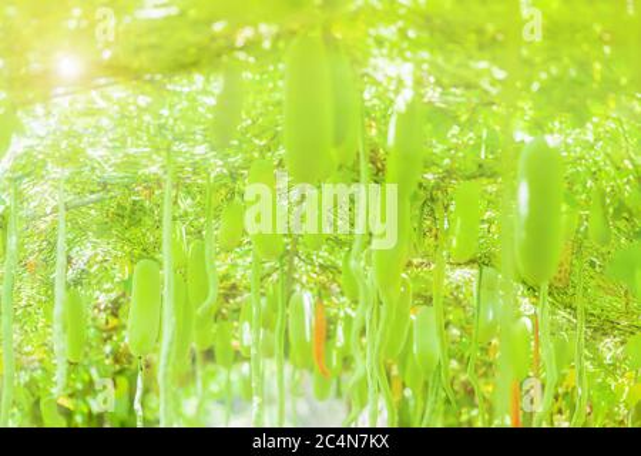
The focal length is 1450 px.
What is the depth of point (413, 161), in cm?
342.2
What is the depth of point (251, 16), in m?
3.361
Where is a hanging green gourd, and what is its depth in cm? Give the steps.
Pixel: (308, 110)
Edges: (306, 34), (309, 183)
Size in the image = sqrt((309 - 306)**2 + (183 - 34)**2) = 149 px
Actual size ~ 32.5 cm
Depth = focal length * actual size / size in the image = 1450 * 32.5 / 149 = 316.3 cm
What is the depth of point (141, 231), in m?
5.163
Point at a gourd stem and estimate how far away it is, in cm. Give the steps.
Pixel: (167, 304)
Edges: (164, 426), (167, 153)
Size in the image = sqrt((167 - 164)**2 + (426 - 153)**2) = 273 px
Actual size ~ 68.0 cm
Depth = focal length * actual size / size in the image = 1450 * 68.0 / 273 = 361.2 cm
